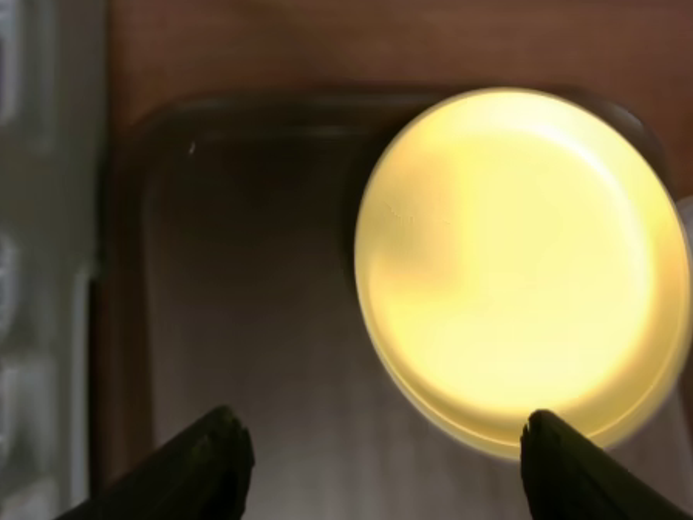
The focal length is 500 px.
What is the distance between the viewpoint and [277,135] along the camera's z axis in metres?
0.26

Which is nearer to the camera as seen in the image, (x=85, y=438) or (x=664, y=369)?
(x=85, y=438)

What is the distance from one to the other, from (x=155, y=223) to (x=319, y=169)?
0.08m

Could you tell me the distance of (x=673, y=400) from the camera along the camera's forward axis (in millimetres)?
260

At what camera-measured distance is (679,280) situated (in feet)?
0.83

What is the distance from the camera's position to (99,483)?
0.21 meters

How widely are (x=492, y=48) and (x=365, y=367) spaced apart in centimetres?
19.8

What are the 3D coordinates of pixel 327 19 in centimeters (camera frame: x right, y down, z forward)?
(-1.0, -13.2, 27.6)

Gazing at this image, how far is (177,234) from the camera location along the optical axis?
0.24 m

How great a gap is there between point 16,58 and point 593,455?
0.20 m

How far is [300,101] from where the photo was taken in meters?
0.26

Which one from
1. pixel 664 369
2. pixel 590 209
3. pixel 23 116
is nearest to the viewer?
pixel 23 116

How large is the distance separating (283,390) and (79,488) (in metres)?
0.08

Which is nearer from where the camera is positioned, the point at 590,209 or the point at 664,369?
the point at 664,369

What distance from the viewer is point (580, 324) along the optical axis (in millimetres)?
258

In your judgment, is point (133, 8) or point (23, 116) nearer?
point (23, 116)

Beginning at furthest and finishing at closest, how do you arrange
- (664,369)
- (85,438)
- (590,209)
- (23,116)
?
1. (590,209)
2. (664,369)
3. (85,438)
4. (23,116)

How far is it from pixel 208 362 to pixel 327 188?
0.10 metres

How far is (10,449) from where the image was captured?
155mm

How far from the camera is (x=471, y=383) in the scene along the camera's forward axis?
241 millimetres

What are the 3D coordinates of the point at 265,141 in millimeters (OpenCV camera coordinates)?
(-40, -59, 253)

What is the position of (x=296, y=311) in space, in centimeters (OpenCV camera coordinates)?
(-2.3, 2.4, 24.0)

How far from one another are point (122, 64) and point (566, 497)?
0.27m
